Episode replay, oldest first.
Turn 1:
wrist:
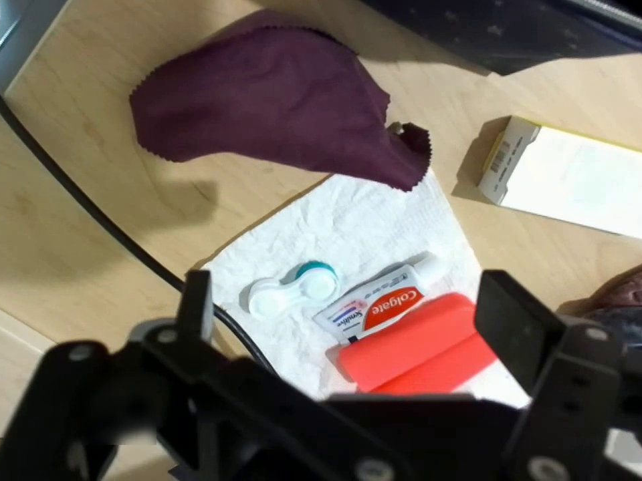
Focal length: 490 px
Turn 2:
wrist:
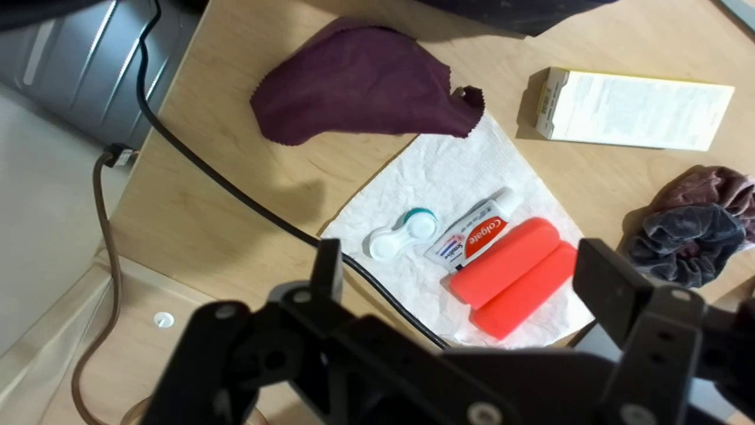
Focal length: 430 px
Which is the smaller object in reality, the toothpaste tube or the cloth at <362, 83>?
the toothpaste tube
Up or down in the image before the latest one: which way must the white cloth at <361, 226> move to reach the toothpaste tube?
down
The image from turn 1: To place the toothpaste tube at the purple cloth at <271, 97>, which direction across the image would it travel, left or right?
left
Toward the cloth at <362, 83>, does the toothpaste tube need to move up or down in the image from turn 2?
up
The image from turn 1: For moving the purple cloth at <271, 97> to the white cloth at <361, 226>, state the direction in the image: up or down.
down
